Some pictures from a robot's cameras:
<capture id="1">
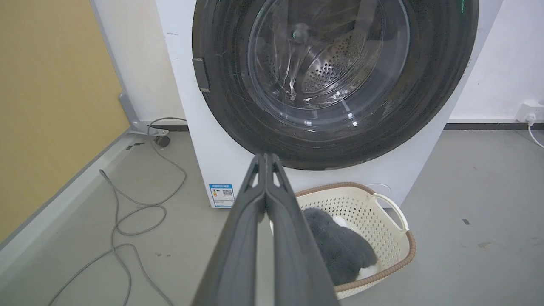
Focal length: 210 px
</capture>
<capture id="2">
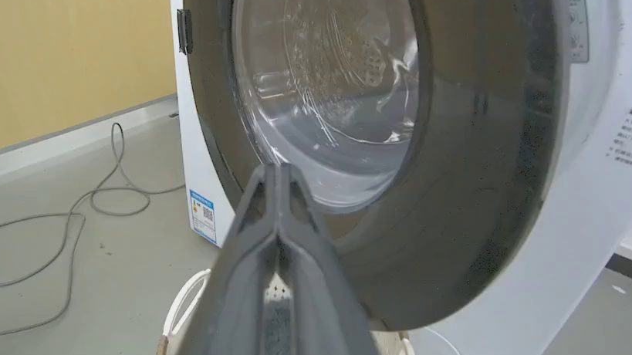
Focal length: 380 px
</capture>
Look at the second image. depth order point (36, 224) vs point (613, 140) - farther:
point (36, 224)
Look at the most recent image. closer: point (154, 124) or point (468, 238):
point (468, 238)
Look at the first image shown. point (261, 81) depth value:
45.2 cm
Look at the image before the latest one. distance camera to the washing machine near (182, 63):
40.6 cm
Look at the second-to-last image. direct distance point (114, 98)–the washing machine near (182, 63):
74.1 cm
